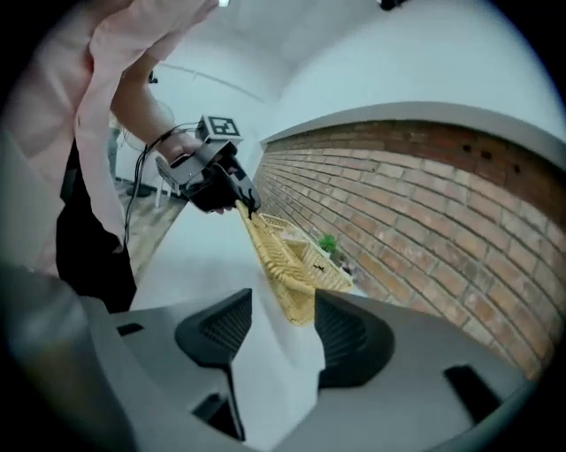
- what is distance of the spot at pixel (384, 196) to the camera
(in inches) Tell me briefly.
- It's roughly 17.1 inches from the lens.
- what is distance of the spot at pixel (378, 279) to the camera
(in inches) Tell me briefly.
- It's roughly 15.0 inches from the lens.
- what is distance of the spot at pixel (358, 286) to the camera
(in inches) Tell me briefly.
- It's roughly 17.0 inches from the lens.
- what is distance of the spot at pixel (185, 160) to the camera
(in inches) Tell me briefly.
- It's roughly 6.2 inches from the lens.
- what is distance of the spot at pixel (348, 222) to the camera
(in inches) Tell me briefly.
- It's roughly 21.4 inches from the lens.
- what is distance of the spot at pixel (302, 239) to the camera
(in inches) Tell me briefly.
- It's roughly 14.9 inches from the lens.
- What depth does the camera see the spot at pixel (182, 293) at? (in inches) Tell me briefly.
- 6.8 inches or so.
- What's the length of the vector from the spot at pixel (358, 286) to the spot at pixel (182, 293)? (in inches) Tell me briefly.
- Approximately 20.8 inches.
